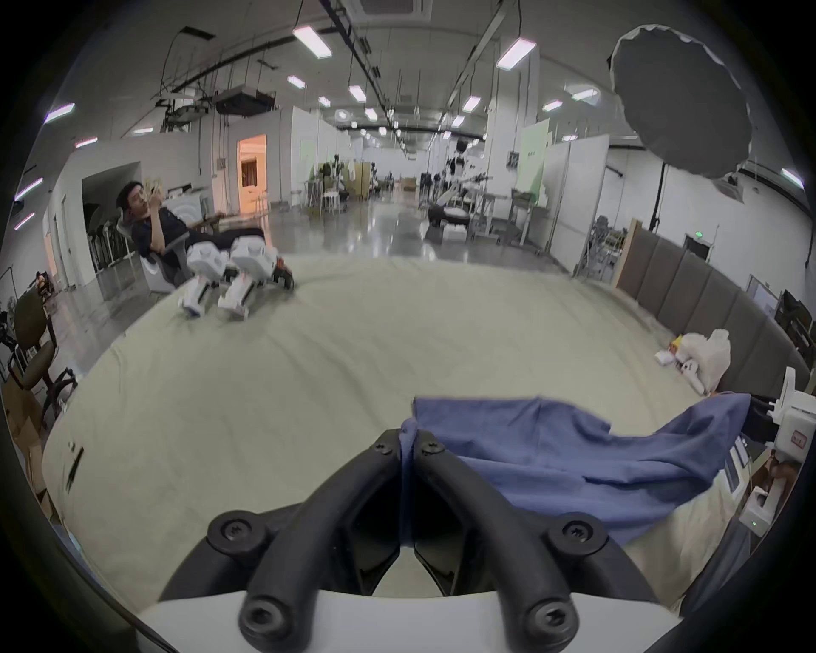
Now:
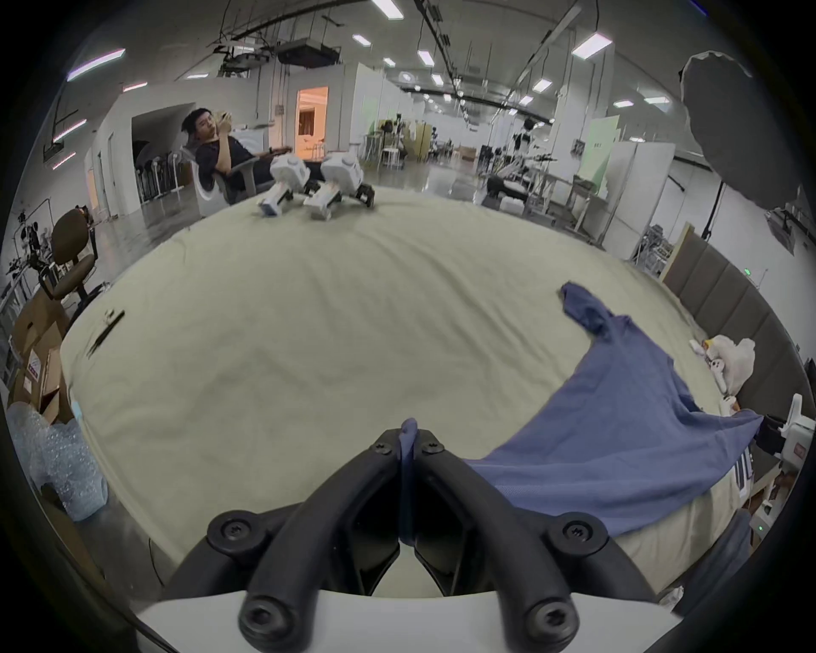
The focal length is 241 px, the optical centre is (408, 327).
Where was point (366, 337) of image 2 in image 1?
[276, 489]
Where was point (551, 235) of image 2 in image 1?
[490, 275]
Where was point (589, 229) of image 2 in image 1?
[535, 239]
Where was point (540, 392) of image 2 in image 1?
hidden
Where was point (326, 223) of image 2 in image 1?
[243, 324]
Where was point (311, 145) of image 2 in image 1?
[255, 196]
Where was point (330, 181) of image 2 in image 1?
[242, 272]
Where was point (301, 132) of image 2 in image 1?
[245, 183]
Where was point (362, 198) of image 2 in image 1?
[280, 282]
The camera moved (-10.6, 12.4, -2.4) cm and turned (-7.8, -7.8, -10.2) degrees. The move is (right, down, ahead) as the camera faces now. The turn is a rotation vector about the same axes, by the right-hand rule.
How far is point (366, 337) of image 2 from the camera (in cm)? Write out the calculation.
Same point in image 1: (276, 489)
Lens distortion: too large to triangulate
Estimated depth ~ 28.9 cm
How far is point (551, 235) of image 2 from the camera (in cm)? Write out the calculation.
Same point in image 1: (490, 275)
Lens distortion: too large to triangulate
Estimated depth ~ 79.8 cm
